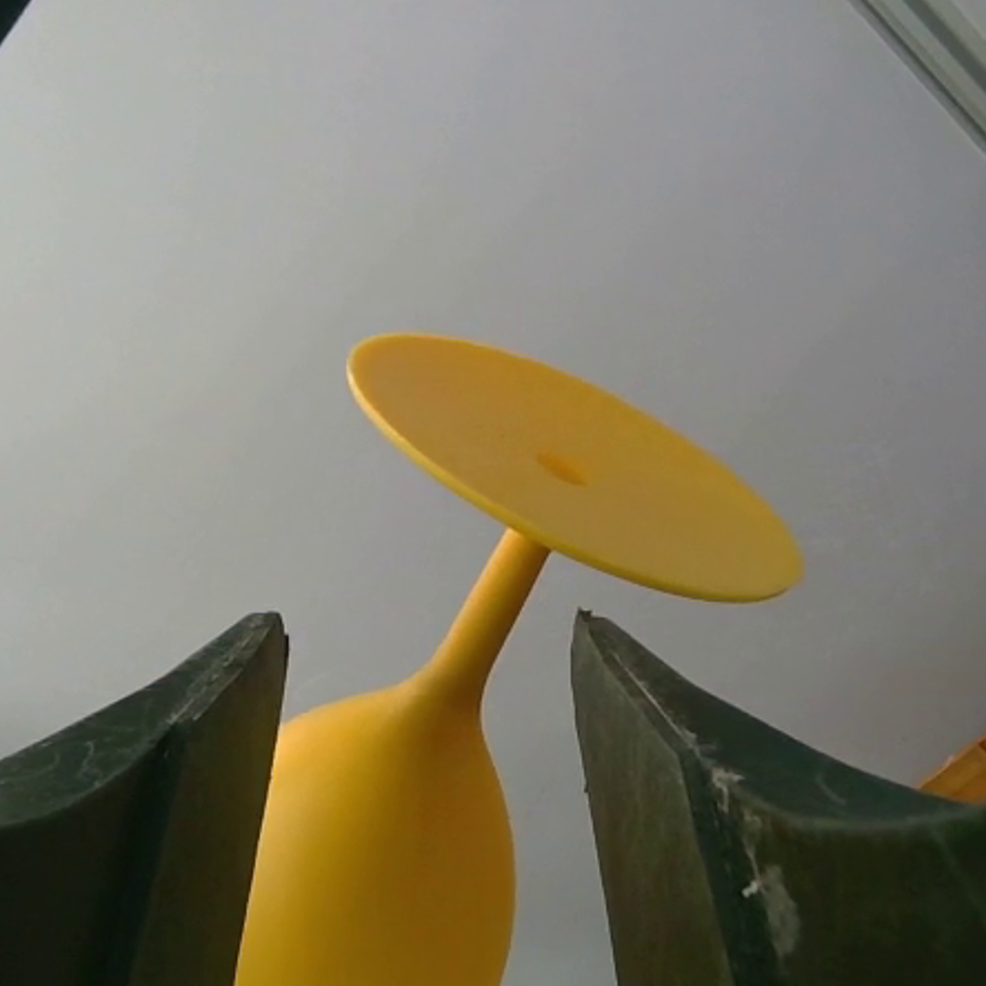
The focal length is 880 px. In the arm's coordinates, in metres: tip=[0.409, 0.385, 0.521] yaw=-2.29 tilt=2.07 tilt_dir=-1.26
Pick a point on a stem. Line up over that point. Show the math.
Stem: pixel (454, 678)
Where the gripper would land: (455, 661)
Error right in the picture ~ -0.003 m
Error up in the picture ~ -0.001 m
Picture right, in the arm's axes = (cos(yaw), sin(yaw)) = (cos(-2.29), sin(-2.29)) = (-0.659, -0.752)
Picture up, in the arm's axes = (-sin(yaw), cos(yaw)) = (0.752, -0.659)
Move = error right * picture right + error up * picture up = -0.003 * (-0.659, -0.752) + (-0.001) * (0.752, -0.659) = (0.001, 0.003) m
New position = tip + move = (0.409, 0.385) + (0.001, 0.003) = (0.410, 0.388) m
Distance to move = sqrt(0.001**2 + 0.003**2) = 0.003 m
Already lined up (within 0.02 m)? 0.003 < 0.02, so yes
